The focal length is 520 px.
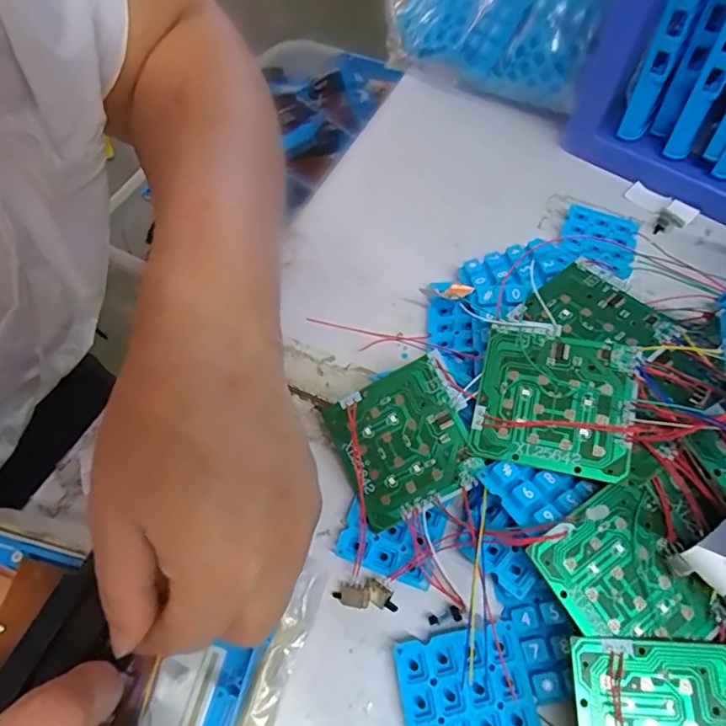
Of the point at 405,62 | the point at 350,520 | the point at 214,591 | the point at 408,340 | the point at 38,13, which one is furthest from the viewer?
the point at 405,62

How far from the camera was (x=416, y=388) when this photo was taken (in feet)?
0.922

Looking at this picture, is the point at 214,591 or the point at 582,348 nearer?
the point at 214,591

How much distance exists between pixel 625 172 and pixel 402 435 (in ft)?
0.988

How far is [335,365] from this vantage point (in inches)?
12.58

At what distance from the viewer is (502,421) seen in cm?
25.7

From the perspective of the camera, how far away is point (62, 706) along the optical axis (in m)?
0.153

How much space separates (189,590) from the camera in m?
0.160

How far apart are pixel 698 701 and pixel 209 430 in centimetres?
21.7

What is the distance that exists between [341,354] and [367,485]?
0.086 metres

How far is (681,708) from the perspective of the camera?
205 mm

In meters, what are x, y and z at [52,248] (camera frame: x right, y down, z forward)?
(-0.206, -0.076, 0.345)

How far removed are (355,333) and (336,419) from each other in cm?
6.7

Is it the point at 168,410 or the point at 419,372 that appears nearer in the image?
the point at 168,410

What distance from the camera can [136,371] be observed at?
16.6 cm

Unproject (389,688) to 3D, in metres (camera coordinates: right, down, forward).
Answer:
(0.013, 0.155, 0.248)

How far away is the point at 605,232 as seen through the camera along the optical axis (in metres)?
0.370

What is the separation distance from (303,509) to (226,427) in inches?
1.64

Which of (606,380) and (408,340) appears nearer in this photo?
(606,380)

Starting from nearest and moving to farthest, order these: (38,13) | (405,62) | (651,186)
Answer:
(38,13), (651,186), (405,62)

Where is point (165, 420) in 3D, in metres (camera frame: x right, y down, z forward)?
(-0.061, 0.018, 0.162)

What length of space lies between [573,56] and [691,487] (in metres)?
0.330

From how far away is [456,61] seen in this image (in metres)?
0.448
